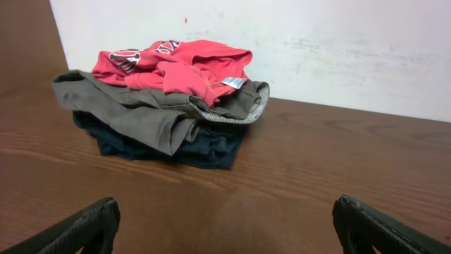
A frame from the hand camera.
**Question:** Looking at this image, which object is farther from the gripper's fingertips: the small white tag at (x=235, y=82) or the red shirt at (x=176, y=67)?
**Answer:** the small white tag

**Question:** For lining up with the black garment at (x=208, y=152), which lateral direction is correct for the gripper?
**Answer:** left

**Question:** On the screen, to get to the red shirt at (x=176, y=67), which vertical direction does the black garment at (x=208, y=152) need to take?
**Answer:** up

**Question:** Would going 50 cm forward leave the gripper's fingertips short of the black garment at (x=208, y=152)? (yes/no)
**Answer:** no

